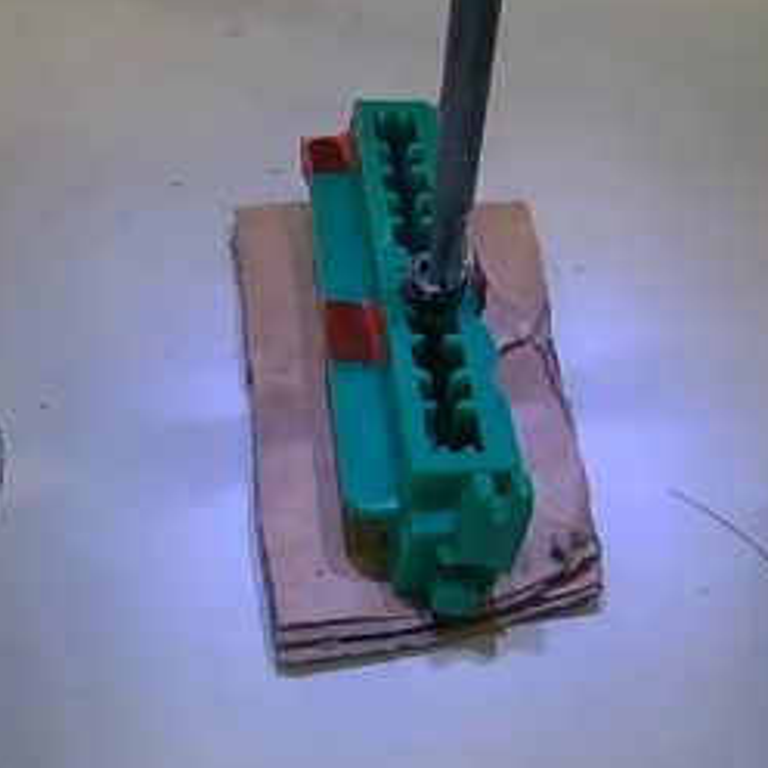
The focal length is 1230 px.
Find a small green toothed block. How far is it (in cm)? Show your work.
Position in the image: (425, 447)
Endpoints: (329, 378), (491, 340)
Apparent size = sqrt((491 - 329)**2 + (378 - 340)**2) = 166 px
True size ~ 1.3 cm
Depth = focal length * true size / apparent size = 1230 * 1.3 / 166 = 9.6 cm
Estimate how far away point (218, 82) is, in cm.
14.5
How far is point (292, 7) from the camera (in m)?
0.155
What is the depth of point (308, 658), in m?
0.095
